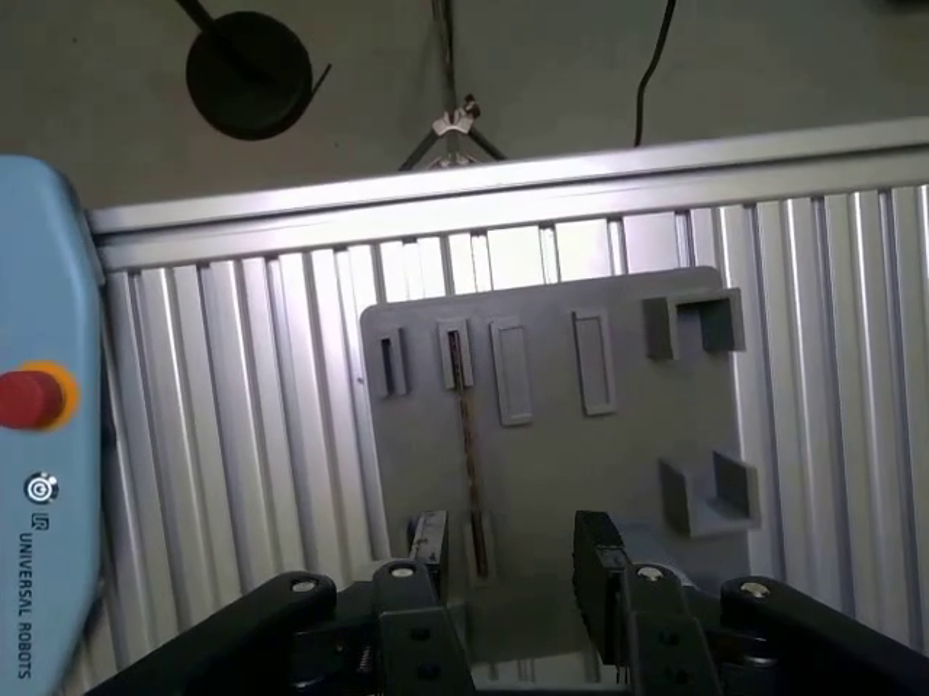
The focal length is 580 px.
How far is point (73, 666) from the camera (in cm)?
33.6
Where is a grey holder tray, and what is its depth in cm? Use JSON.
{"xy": [598, 380], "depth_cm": 31.8}
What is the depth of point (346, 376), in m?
0.331
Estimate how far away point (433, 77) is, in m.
1.103
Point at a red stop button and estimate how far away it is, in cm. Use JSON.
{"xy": [31, 392], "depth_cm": 27.8}
